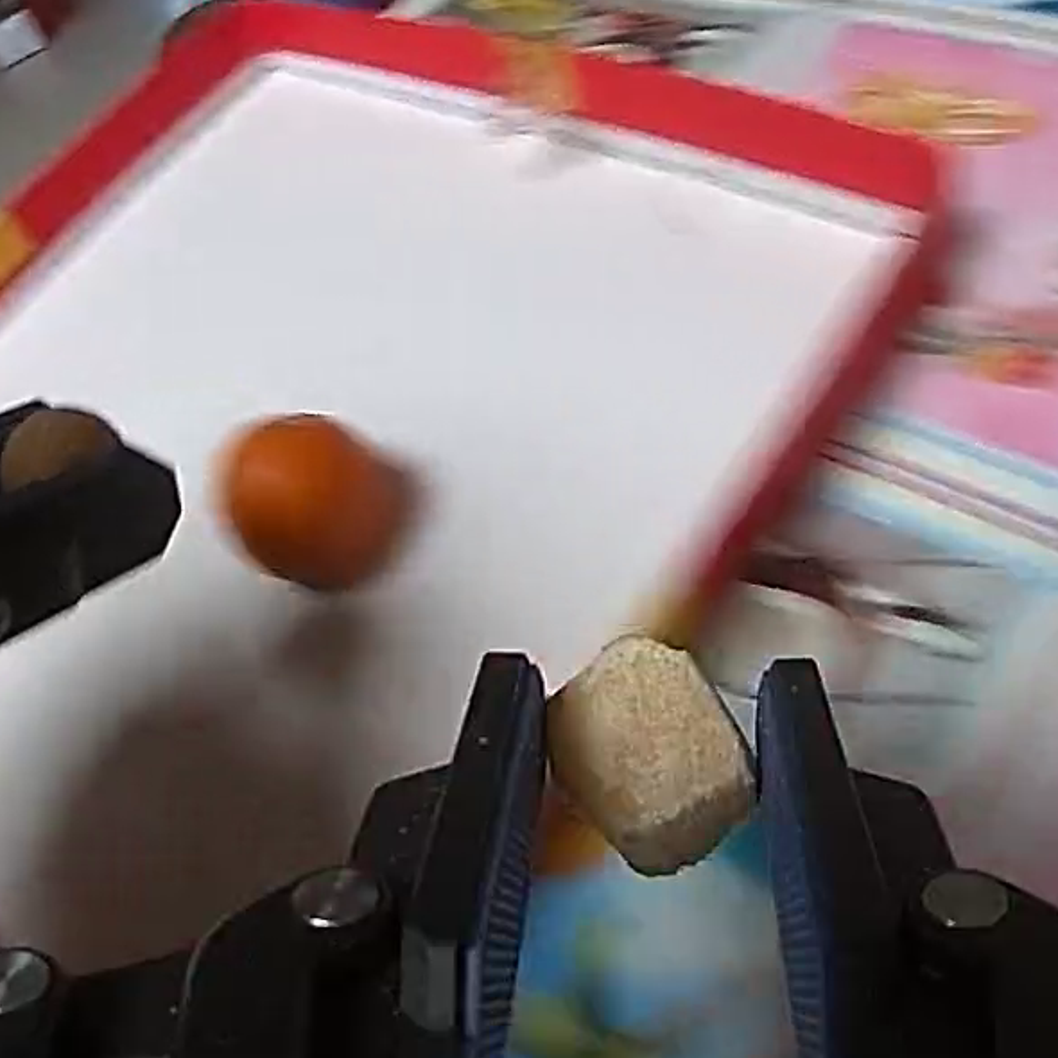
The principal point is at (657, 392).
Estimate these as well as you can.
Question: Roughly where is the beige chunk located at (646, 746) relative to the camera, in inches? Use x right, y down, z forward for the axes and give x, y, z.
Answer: (0.0, 1.4, 4.4)

